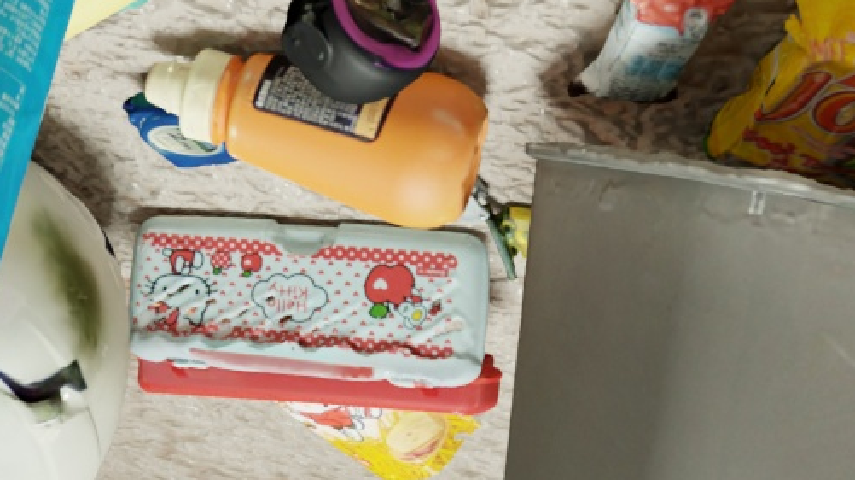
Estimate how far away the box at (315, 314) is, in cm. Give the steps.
Edges: (129, 299), (487, 323)
True size ~ 19.9 cm
Apparent size = sqrt((487 - 129)**2 + (323 - 299)**2) = 359 px
Focal length ~ 1570 px
Depth = focal length * true size / apparent size = 1570 * 19.9 / 359 = 87.0 cm
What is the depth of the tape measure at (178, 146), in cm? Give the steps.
Edges: (126, 100), (221, 165)
True size ~ 5.4 cm
Apparent size = sqrt((221 - 126)**2 + (165 - 100)**2) = 115 px
Depth = focal length * true size / apparent size = 1570 * 5.4 / 115 = 73.7 cm
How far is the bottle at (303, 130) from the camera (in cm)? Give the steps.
Edges: (130, 99), (476, 180)
True size ~ 15.4 cm
Apparent size = sqrt((476 - 130)**2 + (180 - 99)**2) = 355 px
Depth = focal length * true size / apparent size = 1570 * 15.4 / 355 = 68.1 cm
